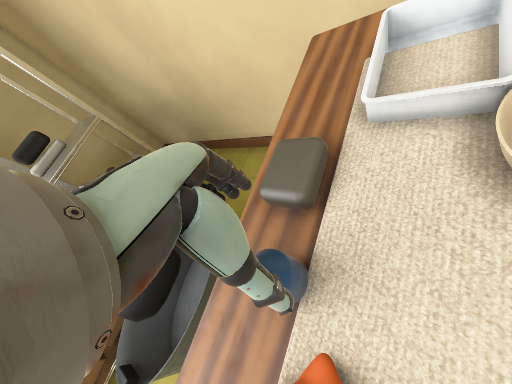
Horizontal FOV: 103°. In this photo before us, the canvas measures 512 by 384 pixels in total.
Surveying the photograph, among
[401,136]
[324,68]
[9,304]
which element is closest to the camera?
[9,304]

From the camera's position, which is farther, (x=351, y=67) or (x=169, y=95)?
(x=169, y=95)

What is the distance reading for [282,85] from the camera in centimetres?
99.8

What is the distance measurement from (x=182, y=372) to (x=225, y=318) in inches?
4.09

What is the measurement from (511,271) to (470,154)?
0.13 metres

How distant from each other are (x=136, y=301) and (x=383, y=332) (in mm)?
894

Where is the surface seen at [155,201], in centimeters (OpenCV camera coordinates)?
(-3.4, 0.3, 7.0)

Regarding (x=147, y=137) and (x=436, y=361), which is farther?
(x=147, y=137)

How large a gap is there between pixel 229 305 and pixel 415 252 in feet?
0.85

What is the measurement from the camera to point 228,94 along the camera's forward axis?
119.3 centimetres

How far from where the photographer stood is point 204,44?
942 millimetres

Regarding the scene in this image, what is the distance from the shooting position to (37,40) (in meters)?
1.37

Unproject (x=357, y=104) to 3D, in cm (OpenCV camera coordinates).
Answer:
(17.1, -14.8, 34.4)

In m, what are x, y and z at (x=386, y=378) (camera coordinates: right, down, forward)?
(0.121, 0.173, 0.189)

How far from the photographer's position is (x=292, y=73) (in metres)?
0.92

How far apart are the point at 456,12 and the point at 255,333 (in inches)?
22.27

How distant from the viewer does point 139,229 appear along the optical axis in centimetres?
6.1

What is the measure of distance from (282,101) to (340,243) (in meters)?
1.00

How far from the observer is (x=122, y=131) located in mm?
1139

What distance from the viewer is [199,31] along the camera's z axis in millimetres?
891

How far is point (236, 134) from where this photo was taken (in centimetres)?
157.3

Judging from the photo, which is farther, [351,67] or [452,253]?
[351,67]

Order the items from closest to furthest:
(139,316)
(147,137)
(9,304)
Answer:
(9,304) → (139,316) → (147,137)
